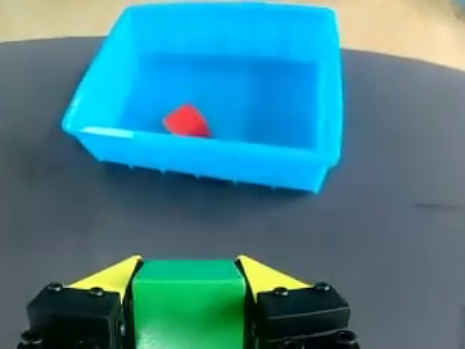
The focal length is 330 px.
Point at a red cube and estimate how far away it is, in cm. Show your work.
Pixel: (182, 120)
Edge pixels: (164, 120), (205, 120)
Apparent size = 205 - 164 = 41 px
Physical size ~ 3.7 cm
Distance = focal length * physical size / apparent size = 330 * 3.7 / 41 = 29.8 cm
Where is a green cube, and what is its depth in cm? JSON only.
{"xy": [188, 314], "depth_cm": 8.8}
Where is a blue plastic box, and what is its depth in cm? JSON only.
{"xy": [185, 161], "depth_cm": 26.5}
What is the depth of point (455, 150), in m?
0.251
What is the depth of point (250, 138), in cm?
30.3
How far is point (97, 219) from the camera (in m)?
0.292
